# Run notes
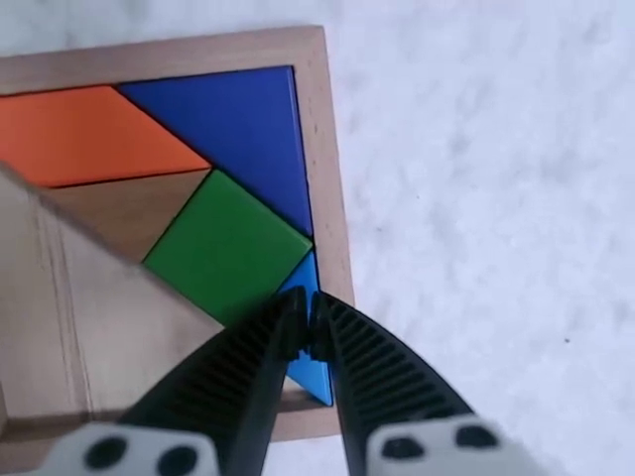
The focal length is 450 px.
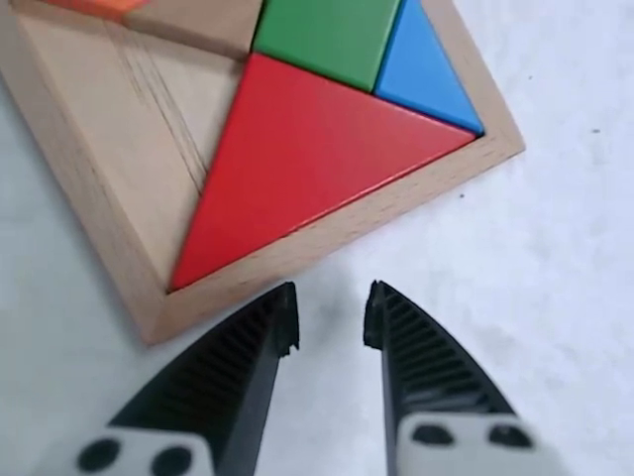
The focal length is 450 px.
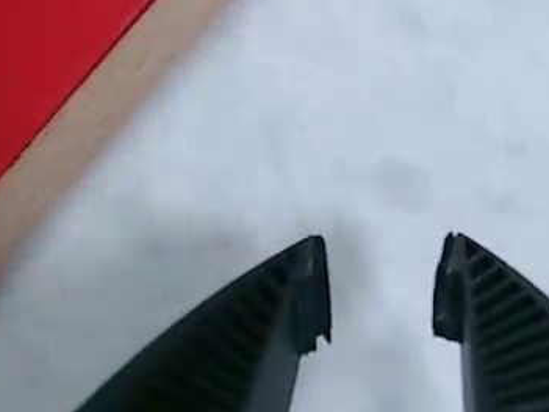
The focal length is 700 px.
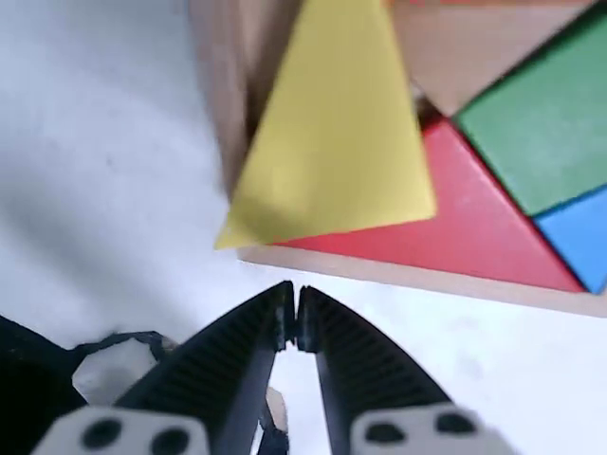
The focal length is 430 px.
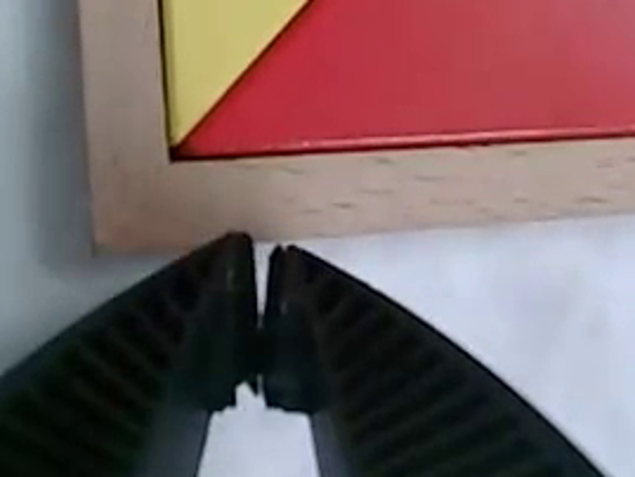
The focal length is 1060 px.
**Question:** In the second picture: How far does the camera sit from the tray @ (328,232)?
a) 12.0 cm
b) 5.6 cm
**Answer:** a)

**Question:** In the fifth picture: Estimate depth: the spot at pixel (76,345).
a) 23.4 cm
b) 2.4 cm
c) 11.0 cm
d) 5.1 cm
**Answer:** c)

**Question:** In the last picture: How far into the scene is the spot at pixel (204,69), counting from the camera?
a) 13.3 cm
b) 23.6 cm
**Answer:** a)

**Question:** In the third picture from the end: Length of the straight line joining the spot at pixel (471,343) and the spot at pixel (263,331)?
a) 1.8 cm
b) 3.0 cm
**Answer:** b)

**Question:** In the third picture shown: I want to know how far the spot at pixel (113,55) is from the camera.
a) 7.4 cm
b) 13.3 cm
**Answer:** b)

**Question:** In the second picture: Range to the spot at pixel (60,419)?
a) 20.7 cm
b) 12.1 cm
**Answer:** b)

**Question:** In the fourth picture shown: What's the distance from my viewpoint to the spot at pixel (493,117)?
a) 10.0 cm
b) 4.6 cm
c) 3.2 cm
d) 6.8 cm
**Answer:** a)

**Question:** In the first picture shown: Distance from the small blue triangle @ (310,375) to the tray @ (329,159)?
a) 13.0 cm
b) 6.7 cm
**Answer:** b)

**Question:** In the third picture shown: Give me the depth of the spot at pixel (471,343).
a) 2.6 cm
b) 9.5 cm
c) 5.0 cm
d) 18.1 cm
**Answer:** b)

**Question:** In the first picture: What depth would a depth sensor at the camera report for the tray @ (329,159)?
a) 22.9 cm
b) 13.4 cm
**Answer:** b)

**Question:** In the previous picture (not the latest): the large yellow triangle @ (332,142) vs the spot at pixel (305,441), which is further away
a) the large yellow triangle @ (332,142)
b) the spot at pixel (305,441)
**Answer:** b)

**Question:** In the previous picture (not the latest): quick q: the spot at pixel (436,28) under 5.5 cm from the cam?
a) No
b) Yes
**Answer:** a)

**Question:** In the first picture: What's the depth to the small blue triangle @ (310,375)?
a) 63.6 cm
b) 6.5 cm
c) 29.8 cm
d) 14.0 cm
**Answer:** d)

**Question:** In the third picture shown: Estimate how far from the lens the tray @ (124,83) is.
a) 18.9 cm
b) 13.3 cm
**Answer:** b)

